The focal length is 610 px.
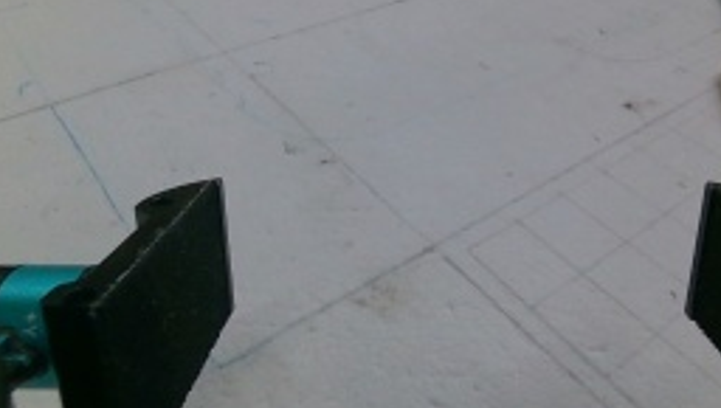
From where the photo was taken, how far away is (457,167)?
0.191 m

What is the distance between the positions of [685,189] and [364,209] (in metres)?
0.100

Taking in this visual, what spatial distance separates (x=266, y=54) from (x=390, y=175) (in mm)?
86

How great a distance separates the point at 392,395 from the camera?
0.440ft

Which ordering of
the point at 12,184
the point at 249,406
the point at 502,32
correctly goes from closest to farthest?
1. the point at 249,406
2. the point at 12,184
3. the point at 502,32

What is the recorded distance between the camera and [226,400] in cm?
13.3

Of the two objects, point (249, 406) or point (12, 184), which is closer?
point (249, 406)

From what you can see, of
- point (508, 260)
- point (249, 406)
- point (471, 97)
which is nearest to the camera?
point (249, 406)

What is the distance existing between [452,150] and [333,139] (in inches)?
1.52

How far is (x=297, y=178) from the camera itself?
0.611ft

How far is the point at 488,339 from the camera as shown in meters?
0.144

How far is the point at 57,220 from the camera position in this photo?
0.566 ft

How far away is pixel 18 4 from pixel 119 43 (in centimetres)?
6.2

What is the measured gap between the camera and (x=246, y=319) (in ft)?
0.487

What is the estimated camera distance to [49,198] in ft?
0.589

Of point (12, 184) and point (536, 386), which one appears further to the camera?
point (12, 184)

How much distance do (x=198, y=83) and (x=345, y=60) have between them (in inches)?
2.19

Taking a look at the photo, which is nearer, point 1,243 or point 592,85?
point 1,243

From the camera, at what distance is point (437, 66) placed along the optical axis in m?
0.235

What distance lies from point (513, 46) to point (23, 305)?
8.52 inches

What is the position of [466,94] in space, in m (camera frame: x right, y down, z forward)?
(0.039, -0.040, 0.221)

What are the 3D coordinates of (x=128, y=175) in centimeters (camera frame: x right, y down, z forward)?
(-6.9, -0.9, 18.6)

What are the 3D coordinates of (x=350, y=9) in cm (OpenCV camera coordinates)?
(-0.4, -8.7, 27.1)
